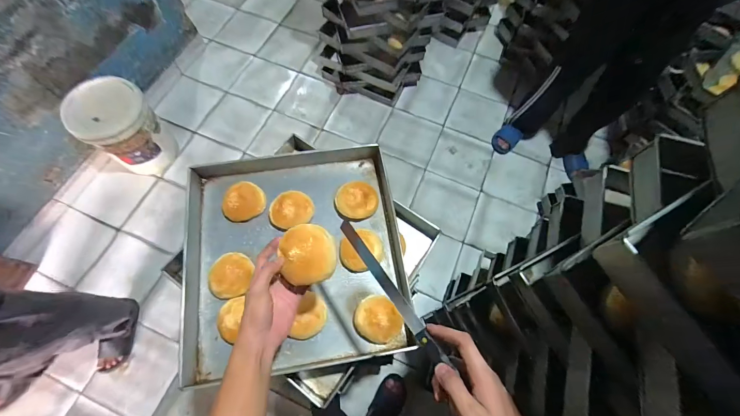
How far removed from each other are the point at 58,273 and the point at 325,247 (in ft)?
5.911

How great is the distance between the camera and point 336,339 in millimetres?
679

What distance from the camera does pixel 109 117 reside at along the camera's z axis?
4.751 ft

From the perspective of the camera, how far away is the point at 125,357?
141.9 centimetres

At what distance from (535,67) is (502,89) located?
214 mm

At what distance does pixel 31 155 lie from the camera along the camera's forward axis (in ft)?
4.698

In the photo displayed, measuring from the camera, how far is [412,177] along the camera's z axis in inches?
68.66

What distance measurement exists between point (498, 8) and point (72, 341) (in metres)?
2.819

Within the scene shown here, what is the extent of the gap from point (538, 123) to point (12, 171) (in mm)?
2540

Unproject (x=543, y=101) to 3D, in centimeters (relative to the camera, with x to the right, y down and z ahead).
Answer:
(93.5, -57.1, 176.1)

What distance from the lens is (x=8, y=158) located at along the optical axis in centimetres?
135.3

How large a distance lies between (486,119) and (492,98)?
231 millimetres

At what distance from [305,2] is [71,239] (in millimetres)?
2033

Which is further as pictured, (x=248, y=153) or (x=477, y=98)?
(x=477, y=98)

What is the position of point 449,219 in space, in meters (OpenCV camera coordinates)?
(0.411, 0.062, 1.695)

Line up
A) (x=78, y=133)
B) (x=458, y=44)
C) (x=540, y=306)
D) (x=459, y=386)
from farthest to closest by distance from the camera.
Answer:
(x=458, y=44) > (x=78, y=133) > (x=540, y=306) > (x=459, y=386)

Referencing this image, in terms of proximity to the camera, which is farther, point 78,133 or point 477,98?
point 477,98

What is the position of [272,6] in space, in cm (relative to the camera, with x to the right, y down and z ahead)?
(-66.4, -137.3, 223.9)

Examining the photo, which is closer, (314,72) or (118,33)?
(118,33)

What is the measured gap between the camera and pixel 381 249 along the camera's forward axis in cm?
73.7

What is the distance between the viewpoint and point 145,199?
5.639 feet

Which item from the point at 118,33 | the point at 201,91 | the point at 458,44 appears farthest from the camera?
the point at 458,44

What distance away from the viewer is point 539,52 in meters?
1.911
